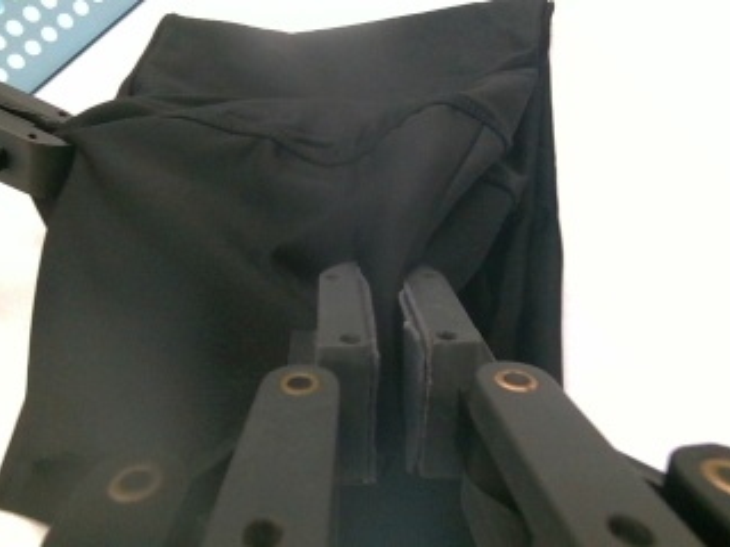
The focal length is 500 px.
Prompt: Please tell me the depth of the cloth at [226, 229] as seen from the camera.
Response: Approximately 6.6 inches.

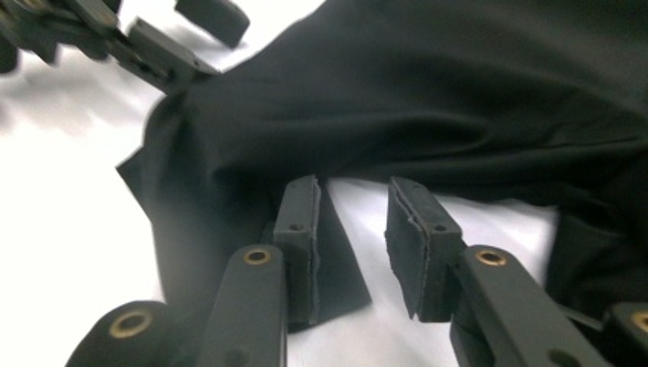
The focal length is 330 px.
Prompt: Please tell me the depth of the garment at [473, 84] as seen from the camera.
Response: Approximately 5.3 inches.

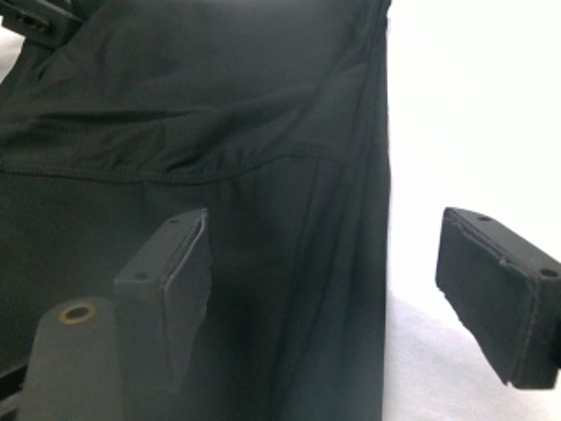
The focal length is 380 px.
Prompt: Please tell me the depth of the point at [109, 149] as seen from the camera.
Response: Approximately 7.7 inches.

